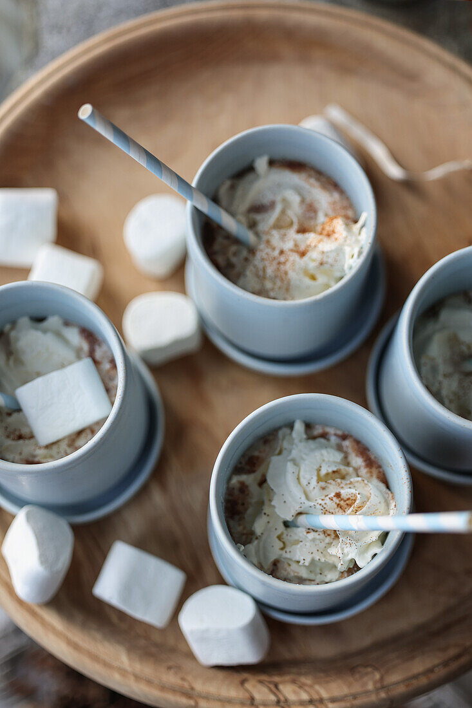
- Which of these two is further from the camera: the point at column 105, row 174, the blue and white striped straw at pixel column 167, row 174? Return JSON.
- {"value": "point at column 105, row 174"}
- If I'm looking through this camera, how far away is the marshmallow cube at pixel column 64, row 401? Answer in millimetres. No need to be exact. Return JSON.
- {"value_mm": 460}
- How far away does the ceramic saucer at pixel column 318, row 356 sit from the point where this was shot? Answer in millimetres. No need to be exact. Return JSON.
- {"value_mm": 514}
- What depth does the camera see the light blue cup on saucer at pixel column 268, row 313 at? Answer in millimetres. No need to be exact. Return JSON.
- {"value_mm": 459}
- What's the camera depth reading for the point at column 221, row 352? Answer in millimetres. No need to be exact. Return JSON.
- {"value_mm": 518}
